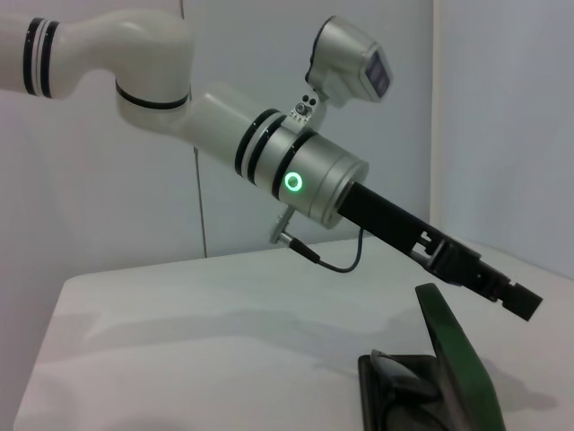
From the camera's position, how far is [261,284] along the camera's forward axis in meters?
0.707

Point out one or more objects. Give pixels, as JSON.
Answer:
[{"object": "lid", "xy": [457, 346]}]

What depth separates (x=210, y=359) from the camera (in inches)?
20.04

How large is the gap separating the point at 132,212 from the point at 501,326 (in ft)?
1.708

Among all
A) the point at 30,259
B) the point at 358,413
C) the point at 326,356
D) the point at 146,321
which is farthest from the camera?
the point at 30,259

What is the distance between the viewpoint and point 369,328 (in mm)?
564

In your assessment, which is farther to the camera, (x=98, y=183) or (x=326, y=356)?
(x=98, y=183)

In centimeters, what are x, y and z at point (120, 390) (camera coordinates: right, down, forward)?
(-14.5, 14.6, 46.2)

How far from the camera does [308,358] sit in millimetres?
505

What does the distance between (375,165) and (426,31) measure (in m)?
0.224

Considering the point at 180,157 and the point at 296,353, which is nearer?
the point at 296,353

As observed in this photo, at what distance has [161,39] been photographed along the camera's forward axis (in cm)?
37.9

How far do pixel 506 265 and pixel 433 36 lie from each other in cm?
38.5

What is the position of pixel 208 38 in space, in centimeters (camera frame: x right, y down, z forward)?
(-11.9, -25.1, 76.6)

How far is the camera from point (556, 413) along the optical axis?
407mm

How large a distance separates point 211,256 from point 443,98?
17.81 inches

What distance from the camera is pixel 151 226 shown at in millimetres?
810

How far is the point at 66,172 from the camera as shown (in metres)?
0.754
